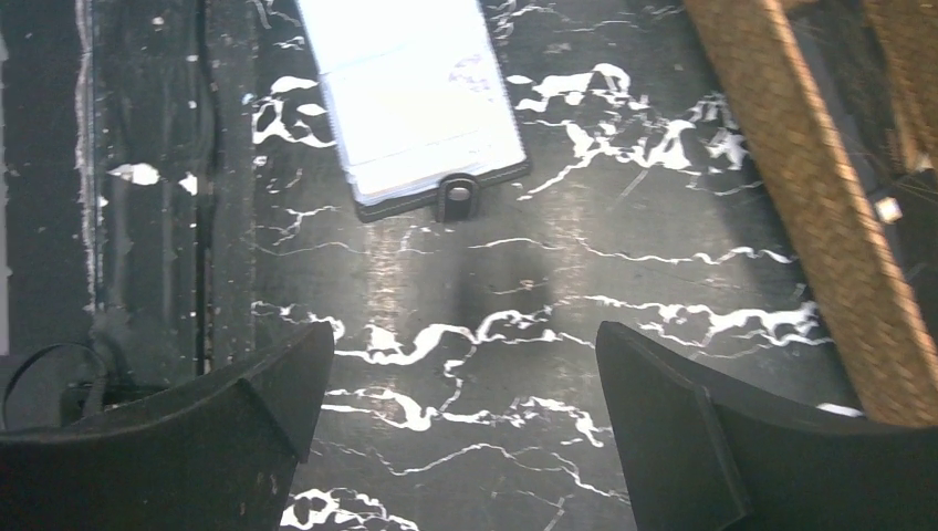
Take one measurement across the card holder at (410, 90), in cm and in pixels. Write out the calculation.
Actual span ≈ 9.7 cm
Edge pixels: (330, 123), (500, 73)
Span in the image = sqrt((500 - 330)^2 + (123 - 73)^2) = 177 px
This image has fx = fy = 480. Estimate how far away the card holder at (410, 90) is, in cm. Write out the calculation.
Distance from the camera = focal length * actual span / span in the image = 480 * 9.7 / 177 = 26.3 cm
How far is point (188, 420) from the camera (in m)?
0.07
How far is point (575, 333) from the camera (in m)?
0.28
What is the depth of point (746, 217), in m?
0.27
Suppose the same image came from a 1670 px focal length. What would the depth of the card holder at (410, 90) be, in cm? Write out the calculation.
Distance from the camera = focal length * actual span / span in the image = 1670 * 9.7 / 177 = 91.5 cm
